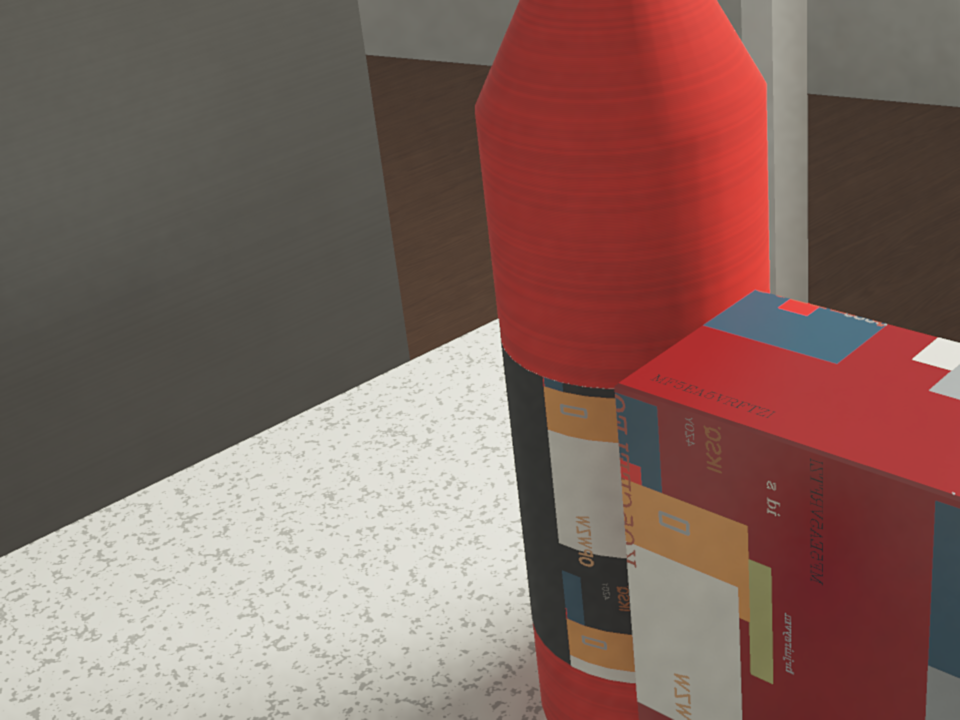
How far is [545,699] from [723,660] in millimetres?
167

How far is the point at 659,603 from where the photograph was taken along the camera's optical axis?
405 millimetres

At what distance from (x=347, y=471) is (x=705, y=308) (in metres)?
0.315

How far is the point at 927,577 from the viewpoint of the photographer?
13.26 inches

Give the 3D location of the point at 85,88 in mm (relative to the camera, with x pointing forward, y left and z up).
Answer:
(828, 216, 149)

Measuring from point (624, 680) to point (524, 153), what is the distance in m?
0.189

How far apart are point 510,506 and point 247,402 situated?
327 millimetres

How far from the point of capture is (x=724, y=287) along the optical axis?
44.8 cm

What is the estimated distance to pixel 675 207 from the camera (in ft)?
1.407

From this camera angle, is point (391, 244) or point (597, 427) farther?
point (391, 244)

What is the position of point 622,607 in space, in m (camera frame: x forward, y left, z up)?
(0.496, -0.047, -0.081)

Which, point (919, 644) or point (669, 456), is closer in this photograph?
point (919, 644)

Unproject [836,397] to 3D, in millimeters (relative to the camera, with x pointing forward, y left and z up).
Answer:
(363, -86, -9)

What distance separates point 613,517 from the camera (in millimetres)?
480

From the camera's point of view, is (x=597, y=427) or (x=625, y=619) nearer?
(x=597, y=427)

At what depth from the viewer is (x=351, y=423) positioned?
2.510 feet

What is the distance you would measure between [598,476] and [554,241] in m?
0.080

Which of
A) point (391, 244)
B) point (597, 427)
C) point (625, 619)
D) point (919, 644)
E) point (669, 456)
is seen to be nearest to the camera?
point (919, 644)

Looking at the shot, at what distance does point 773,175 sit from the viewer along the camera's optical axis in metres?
2.442

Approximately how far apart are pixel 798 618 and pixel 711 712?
52 millimetres

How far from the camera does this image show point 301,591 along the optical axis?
0.644 metres

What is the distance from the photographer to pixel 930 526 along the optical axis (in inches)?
12.99

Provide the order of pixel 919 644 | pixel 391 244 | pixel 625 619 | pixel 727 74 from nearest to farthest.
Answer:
pixel 919 644
pixel 727 74
pixel 625 619
pixel 391 244
